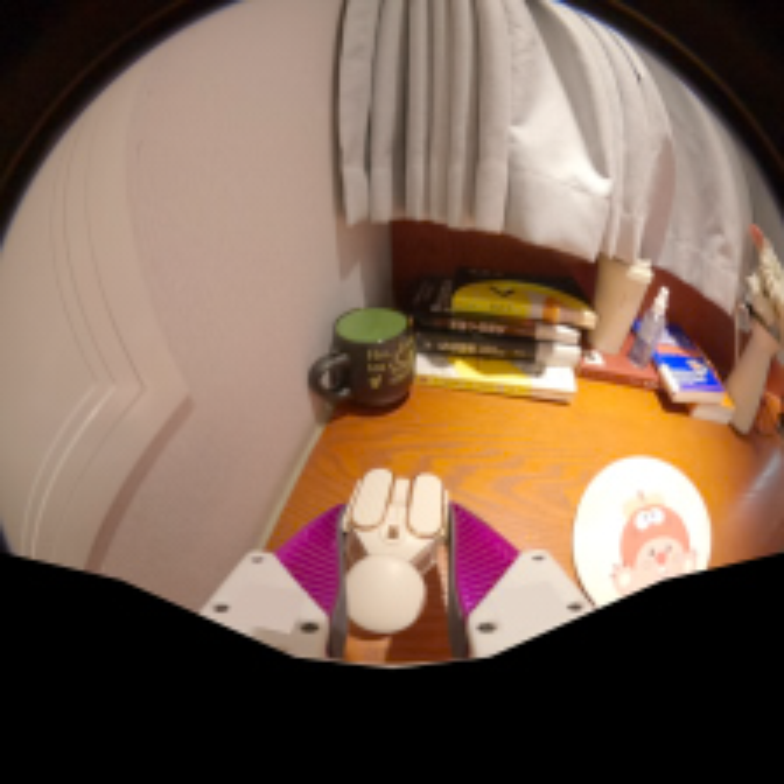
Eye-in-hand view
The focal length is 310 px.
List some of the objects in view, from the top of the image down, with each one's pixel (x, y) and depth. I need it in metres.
1. book: [467, 274], 0.451 m
2. beige cup: [621, 288], 0.314 m
3. book: [505, 295], 0.382 m
4. book: [432, 306], 0.403 m
5. book: [428, 341], 0.384 m
6. black mug: [369, 362], 0.297 m
7. book: [617, 369], 0.362 m
8. book: [488, 376], 0.360 m

